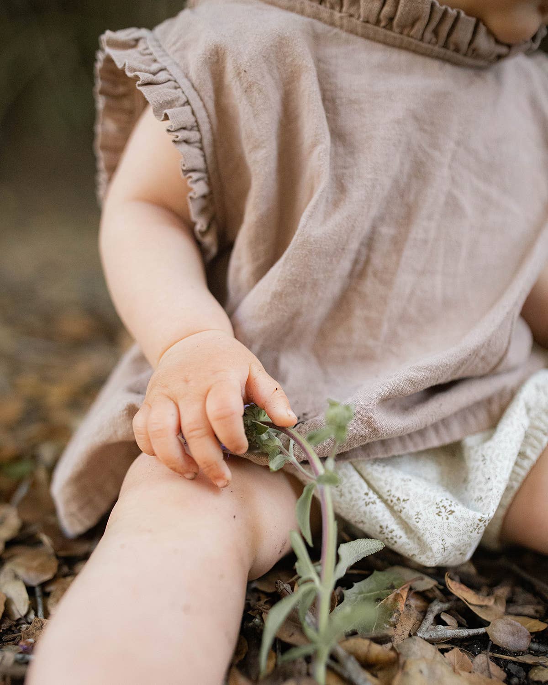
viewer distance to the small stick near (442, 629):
39.2 centimeters.
